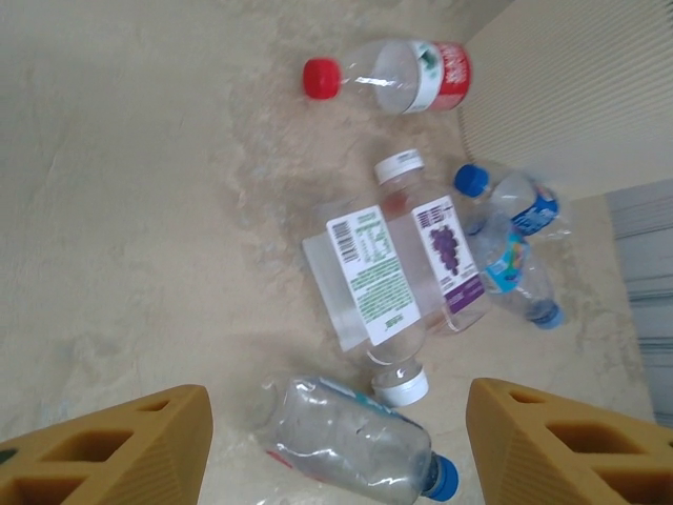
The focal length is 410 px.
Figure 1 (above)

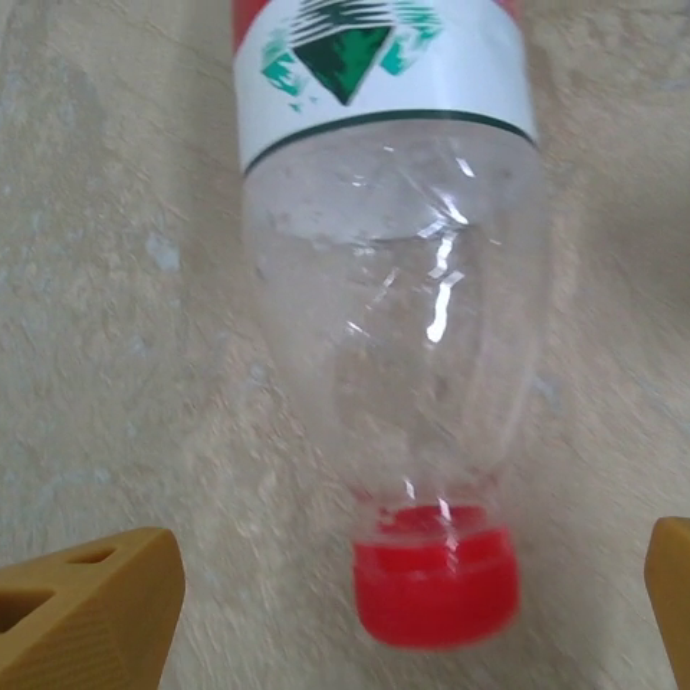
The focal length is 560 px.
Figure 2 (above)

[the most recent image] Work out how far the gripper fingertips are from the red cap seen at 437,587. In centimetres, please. ~0.9 cm
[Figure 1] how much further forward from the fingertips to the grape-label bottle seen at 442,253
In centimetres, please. ~23.9 cm
